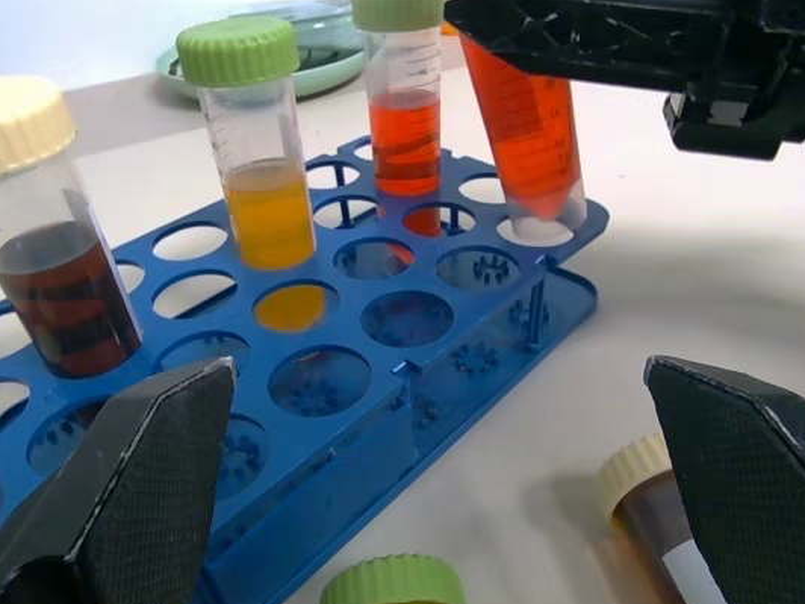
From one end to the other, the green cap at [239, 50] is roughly 0.035 m.
